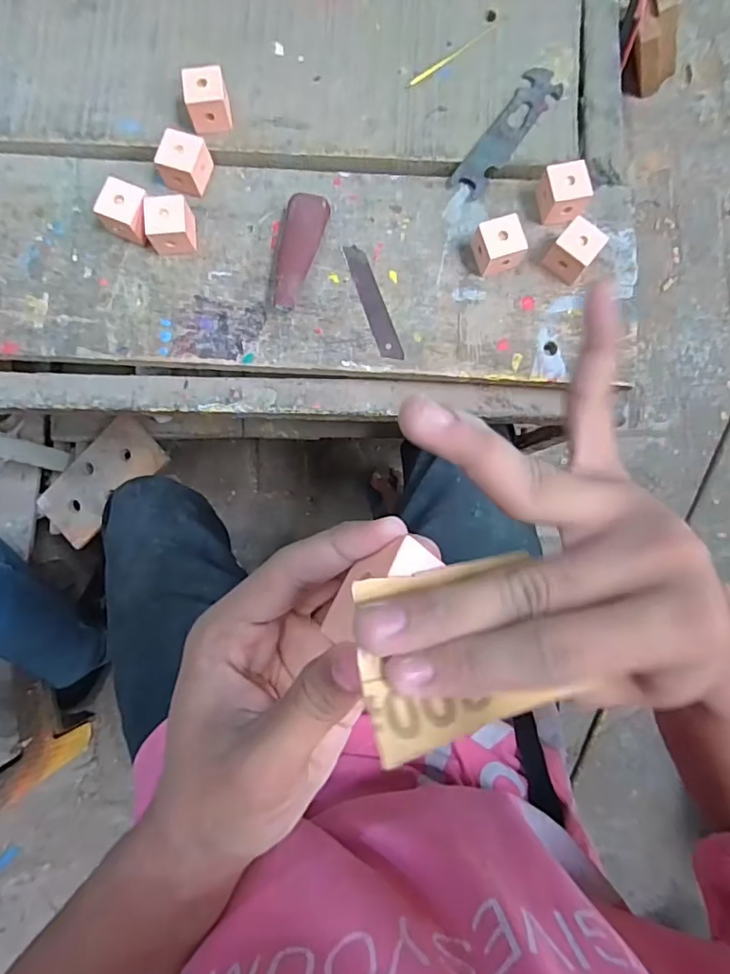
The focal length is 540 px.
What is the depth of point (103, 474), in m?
0.732
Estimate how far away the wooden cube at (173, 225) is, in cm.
42.8
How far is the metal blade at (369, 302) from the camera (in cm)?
44.0
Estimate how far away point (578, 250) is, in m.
0.410
